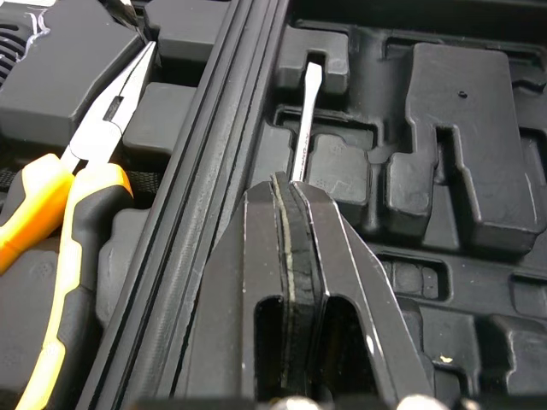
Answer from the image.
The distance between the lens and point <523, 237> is 10 centimetres.
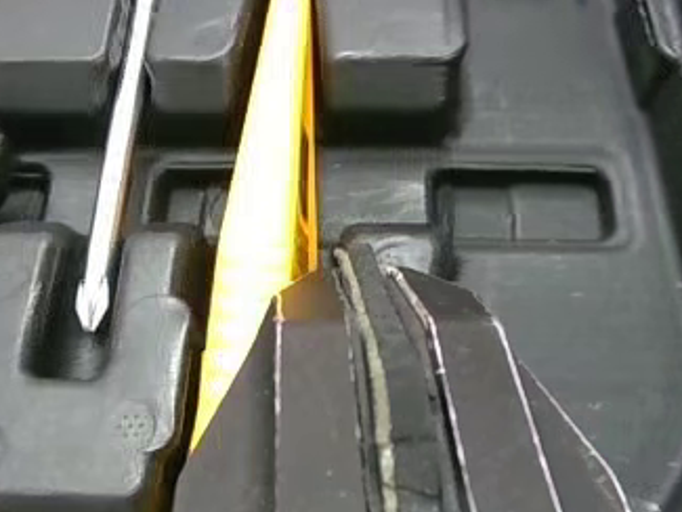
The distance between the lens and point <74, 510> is 10 centimetres.
